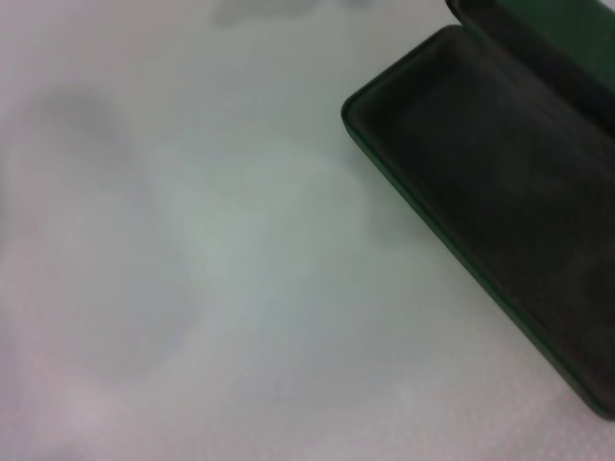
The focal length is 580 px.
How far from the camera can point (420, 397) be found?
223 mm

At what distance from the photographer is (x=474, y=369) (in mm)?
221

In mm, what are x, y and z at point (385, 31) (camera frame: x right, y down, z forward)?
(35, -99, 287)

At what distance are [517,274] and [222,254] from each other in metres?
0.129

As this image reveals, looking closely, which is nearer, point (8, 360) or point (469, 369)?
point (469, 369)

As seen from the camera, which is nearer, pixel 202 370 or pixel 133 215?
pixel 202 370

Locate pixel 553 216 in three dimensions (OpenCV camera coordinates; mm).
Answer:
(90, -6, 221)

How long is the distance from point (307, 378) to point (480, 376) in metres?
0.068

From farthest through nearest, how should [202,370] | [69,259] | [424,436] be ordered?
[69,259]
[202,370]
[424,436]

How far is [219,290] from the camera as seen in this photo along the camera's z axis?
10.32 inches

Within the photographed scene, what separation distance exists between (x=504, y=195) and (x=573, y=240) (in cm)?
3.0

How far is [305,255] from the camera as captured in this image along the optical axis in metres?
0.257

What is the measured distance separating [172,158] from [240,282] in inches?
3.15

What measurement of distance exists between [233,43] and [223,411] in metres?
0.190

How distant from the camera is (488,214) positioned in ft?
0.746

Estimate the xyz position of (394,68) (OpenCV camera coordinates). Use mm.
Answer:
(36, -73, 262)

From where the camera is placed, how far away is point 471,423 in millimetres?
215

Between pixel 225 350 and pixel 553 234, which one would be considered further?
pixel 225 350

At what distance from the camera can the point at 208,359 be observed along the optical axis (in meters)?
0.252

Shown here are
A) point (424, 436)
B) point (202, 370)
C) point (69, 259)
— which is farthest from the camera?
point (69, 259)

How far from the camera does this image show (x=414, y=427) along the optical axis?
22.0 cm

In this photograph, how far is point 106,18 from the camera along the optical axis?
1.148 ft

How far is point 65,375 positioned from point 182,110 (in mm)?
142
